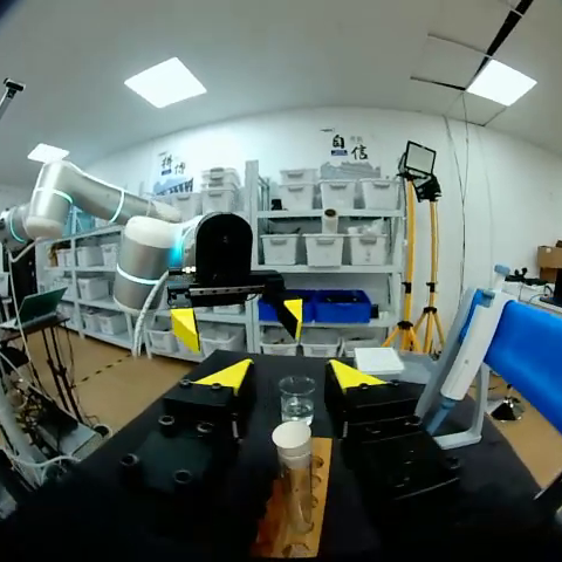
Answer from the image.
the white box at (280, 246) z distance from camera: 1.86 meters
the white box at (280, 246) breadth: 0.25 meters
